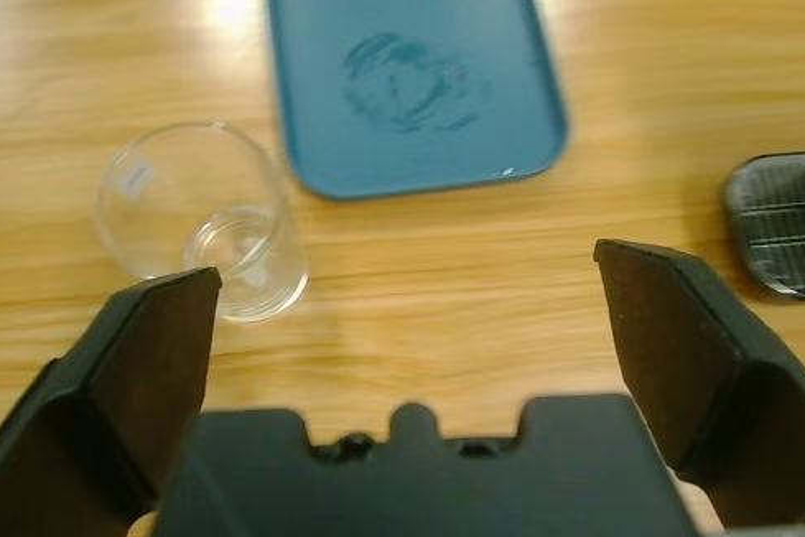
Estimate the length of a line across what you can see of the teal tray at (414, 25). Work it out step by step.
True size ≈ 17.1 cm
Opposite edges: (272, 46), (539, 17)
Apparent size = √((539 - 272)² + (46 - 17)²) = 269 px
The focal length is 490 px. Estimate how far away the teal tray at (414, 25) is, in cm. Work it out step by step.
Distance = focal length · true size / apparent size = 490 · 17.1 / 269 = 31.1 cm
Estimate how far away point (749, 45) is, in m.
0.32
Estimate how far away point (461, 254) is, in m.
0.28
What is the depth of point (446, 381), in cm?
26.2
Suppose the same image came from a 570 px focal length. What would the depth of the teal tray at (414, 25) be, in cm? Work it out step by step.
Distance = focal length · true size / apparent size = 570 · 17.1 / 269 = 36.2 cm
